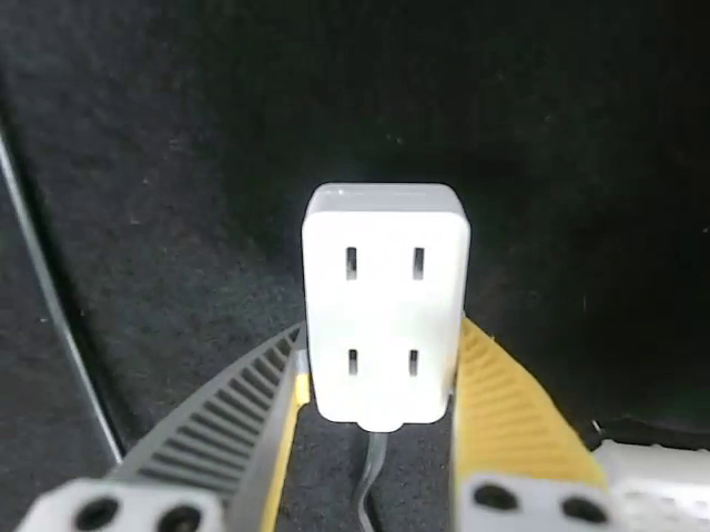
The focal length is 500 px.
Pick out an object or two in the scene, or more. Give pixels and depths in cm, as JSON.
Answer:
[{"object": "socket", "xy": [385, 288], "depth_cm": 10.2}]

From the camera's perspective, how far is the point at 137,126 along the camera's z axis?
0.378 feet

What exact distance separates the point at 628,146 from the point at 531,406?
0.217 feet

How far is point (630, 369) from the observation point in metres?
0.145

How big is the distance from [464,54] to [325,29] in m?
0.030

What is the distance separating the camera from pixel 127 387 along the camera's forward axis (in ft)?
0.485

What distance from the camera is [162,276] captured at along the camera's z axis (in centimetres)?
13.2

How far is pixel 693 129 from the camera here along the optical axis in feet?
0.378

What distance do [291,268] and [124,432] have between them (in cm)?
7.7

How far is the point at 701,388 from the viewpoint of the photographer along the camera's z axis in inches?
5.82

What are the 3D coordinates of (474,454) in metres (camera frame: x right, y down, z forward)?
(0.022, 0.032, 0.084)

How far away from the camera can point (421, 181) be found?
121 millimetres

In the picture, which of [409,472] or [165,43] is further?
[409,472]

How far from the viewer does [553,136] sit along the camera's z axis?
11.6cm

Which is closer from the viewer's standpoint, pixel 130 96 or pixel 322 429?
pixel 130 96

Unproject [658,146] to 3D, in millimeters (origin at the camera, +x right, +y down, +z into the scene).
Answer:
(73, -26, 117)

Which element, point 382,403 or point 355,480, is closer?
point 382,403

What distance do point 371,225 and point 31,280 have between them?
0.095 m
